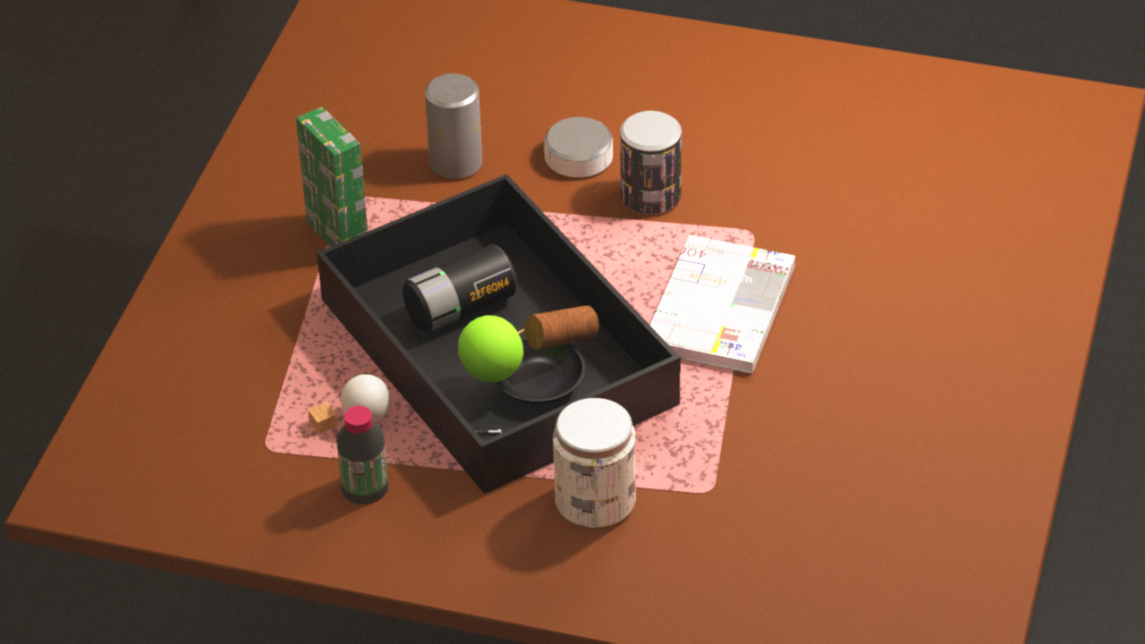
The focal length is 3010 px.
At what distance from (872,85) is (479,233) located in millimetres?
572

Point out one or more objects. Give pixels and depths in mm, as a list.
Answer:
- block (322,418): 3405 mm
- bottle (361,457): 3283 mm

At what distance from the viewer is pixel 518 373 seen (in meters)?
3.47

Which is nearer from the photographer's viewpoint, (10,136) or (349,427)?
(349,427)

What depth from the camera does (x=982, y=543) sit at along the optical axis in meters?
3.27

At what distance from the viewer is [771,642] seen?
3.18 meters

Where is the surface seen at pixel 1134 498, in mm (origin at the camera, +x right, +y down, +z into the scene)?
(776, 244, 4154)

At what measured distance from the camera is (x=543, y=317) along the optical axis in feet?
11.28

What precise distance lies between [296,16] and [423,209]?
522mm

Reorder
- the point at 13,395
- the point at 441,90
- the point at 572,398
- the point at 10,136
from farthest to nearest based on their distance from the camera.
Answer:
1. the point at 10,136
2. the point at 13,395
3. the point at 441,90
4. the point at 572,398

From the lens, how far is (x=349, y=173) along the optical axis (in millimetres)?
3547

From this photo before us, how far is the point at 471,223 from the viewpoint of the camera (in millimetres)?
3633

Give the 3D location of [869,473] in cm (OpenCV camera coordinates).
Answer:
(33.0, 16.9, 335.5)

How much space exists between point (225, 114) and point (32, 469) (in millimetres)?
810

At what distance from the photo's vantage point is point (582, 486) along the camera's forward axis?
10.667 ft

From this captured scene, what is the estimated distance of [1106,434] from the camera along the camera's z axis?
13.928 ft

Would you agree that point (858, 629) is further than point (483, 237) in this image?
No

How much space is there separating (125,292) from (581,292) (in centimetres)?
116.8
